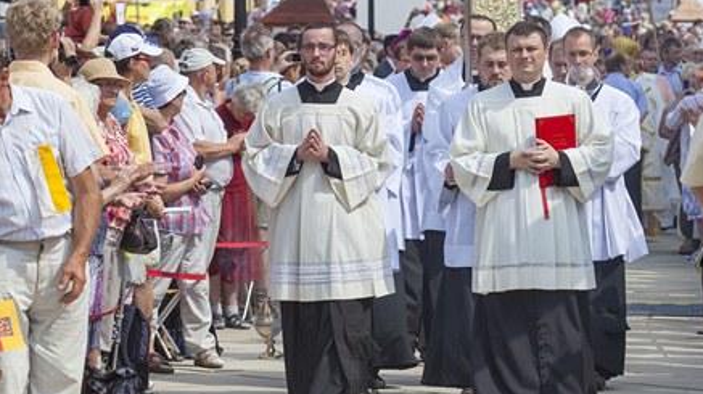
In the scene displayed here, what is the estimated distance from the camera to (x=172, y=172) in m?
14.4

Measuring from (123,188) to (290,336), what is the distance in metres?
2.53

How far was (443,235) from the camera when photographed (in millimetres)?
14206

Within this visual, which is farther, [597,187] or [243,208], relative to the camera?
[243,208]

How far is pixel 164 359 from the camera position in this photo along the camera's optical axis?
1523cm

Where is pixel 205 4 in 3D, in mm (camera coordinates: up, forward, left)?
(5052, 66979, 3830)

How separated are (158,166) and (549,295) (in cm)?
221

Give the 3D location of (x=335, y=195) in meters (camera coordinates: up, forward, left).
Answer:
(0.01, 12.54, 0.08)

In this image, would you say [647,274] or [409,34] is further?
[647,274]

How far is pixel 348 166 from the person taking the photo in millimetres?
12485

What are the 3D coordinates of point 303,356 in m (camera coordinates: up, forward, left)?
(-0.78, 12.55, 0.24)

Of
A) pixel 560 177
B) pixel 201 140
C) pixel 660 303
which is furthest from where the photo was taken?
pixel 660 303

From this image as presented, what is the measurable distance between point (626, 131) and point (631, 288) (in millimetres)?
6387

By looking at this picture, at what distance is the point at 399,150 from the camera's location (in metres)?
13.8

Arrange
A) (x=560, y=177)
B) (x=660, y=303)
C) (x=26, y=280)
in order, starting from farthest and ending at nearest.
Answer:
(x=660, y=303) → (x=560, y=177) → (x=26, y=280)

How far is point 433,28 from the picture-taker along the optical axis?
50.7 ft

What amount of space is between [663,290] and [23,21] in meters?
10.6

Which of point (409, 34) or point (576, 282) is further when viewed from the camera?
point (409, 34)

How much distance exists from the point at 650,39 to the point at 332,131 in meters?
20.3

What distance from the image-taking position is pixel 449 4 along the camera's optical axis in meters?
58.1

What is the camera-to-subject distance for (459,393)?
1386 cm

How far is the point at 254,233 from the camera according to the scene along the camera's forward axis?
16979 mm

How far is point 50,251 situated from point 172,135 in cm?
494
